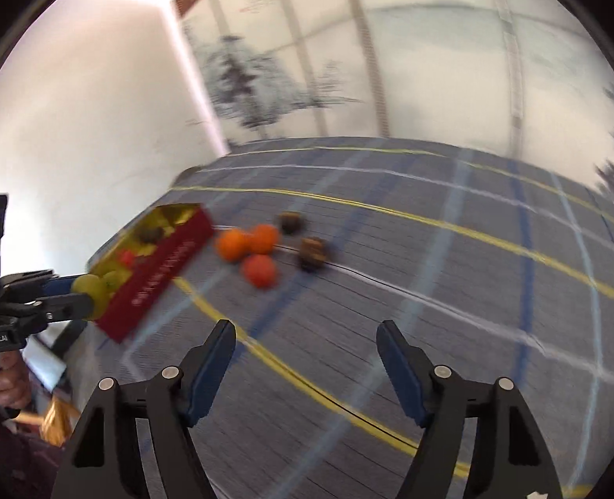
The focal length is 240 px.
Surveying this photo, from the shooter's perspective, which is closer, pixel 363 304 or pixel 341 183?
pixel 363 304

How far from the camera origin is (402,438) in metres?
0.11

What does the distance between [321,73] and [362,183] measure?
91.1cm

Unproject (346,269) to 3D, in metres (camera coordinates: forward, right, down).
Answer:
(0.233, 0.038, 0.019)

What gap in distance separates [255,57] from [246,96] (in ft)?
1.00

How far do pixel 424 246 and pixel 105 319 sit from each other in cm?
37.4

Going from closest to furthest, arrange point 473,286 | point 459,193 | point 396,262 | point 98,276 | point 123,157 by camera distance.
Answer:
point 473,286 < point 396,262 < point 459,193 < point 98,276 < point 123,157

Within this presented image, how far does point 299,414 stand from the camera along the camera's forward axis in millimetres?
137

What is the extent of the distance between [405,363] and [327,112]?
48.38 inches

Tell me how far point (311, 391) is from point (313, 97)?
4.269 feet

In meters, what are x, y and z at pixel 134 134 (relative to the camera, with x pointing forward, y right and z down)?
(1.279, -1.249, -0.859)

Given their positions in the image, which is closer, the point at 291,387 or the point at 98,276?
the point at 291,387

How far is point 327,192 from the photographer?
0.36 metres

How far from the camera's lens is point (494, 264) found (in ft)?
0.61

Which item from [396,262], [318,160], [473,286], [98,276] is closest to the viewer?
[473,286]

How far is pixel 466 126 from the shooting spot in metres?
0.59

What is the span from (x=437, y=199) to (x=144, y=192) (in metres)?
1.88

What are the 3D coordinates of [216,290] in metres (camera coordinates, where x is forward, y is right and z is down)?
(0.254, -0.101, 0.045)

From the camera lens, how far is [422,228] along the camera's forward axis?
0.25 meters

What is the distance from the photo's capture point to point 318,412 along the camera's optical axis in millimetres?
135

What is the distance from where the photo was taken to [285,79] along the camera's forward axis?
3.581ft

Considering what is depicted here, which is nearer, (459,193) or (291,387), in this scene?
(291,387)

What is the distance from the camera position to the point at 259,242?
10.44 inches
